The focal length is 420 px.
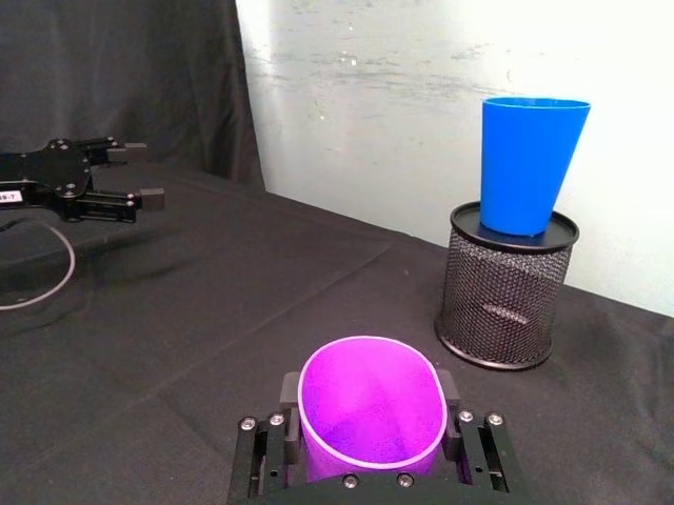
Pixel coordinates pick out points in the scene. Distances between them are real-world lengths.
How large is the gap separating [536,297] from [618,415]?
8.8cm

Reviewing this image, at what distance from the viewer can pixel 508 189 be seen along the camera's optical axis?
0.262 m

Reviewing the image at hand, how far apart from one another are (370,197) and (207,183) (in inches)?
14.09

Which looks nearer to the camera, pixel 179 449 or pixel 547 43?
pixel 179 449

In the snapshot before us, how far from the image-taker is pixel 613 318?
1.153 feet

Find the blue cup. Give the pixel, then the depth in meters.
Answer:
(527, 162), 0.248 meters

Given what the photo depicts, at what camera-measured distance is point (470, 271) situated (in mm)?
279

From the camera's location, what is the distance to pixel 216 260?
0.448 meters

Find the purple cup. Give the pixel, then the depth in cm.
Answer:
(369,416), 16.9 cm

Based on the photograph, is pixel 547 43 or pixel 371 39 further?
pixel 371 39

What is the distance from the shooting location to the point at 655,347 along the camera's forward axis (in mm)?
317

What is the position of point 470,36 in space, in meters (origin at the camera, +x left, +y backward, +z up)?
(-0.215, -0.661, 0.349)

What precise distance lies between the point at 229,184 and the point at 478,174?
1.432 feet

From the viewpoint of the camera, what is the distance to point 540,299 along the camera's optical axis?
10.63 inches

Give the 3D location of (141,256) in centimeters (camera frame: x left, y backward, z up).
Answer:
(21.6, -45.8, -0.4)

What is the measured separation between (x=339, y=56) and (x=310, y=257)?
0.553 metres

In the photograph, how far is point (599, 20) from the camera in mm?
550

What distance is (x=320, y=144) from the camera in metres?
0.950

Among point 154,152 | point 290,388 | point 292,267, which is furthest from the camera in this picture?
point 154,152
